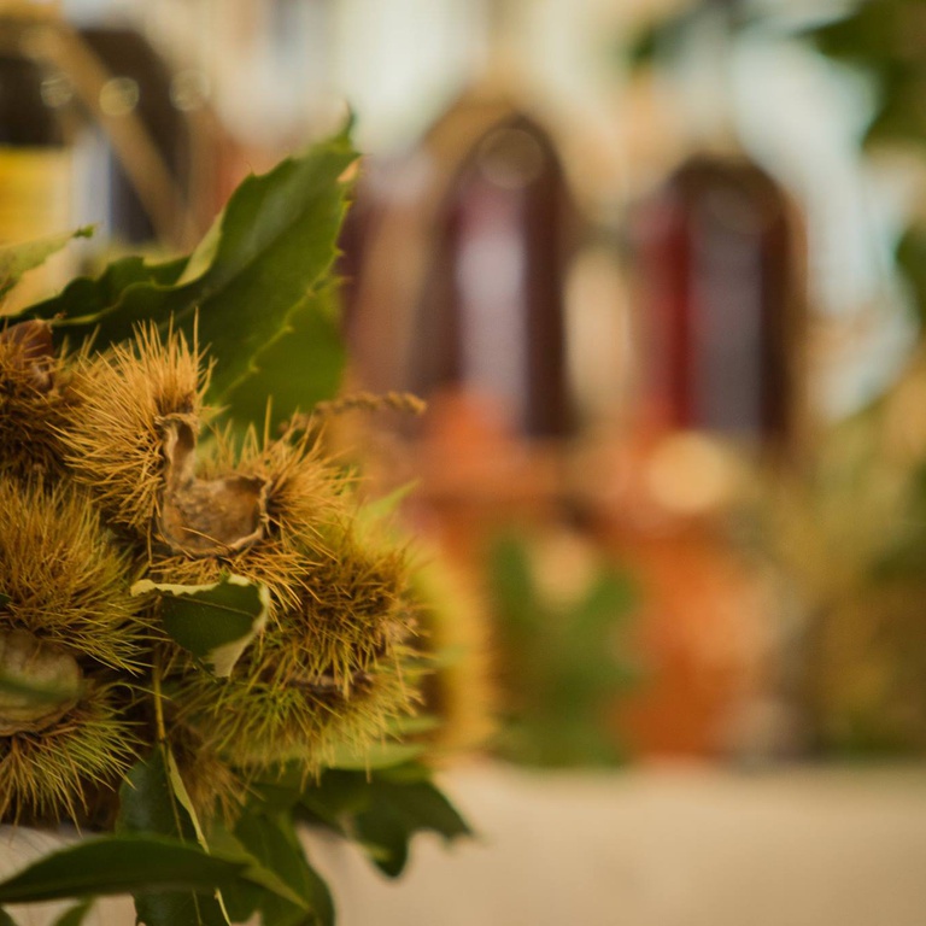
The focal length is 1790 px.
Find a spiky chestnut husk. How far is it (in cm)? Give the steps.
Position in the image: (291, 711)
Edges: (177, 719), (416, 702)
Span in pixels = sqrt((416 - 177)^2 + (719 - 702)^2) = 240 px
True span ≈ 6.4 cm
Depth = focal length * true span / span in pixels = 1790 * 6.4 / 240 = 47.7 cm
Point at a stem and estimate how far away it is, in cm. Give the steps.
Position in the image: (158, 702)
Edges: (156, 652), (160, 742)
Span in pixels = sqrt((160 - 156)^2 + (742 - 652)^2) = 90 px
True span ≈ 2.3 cm
Depth = focal length * true span / span in pixels = 1790 * 2.3 / 90 = 45.7 cm
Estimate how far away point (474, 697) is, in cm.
66.1
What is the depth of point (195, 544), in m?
0.464
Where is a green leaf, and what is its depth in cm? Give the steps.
Position in the image: (233, 270)
Edges: (100, 347), (356, 154)
Span in pixels = sqrt((356 - 100)^2 + (347 - 154)^2) = 321 px
True span ≈ 9.3 cm
Depth = focal length * true span / span in pixels = 1790 * 9.3 / 321 = 51.9 cm
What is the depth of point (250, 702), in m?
0.475
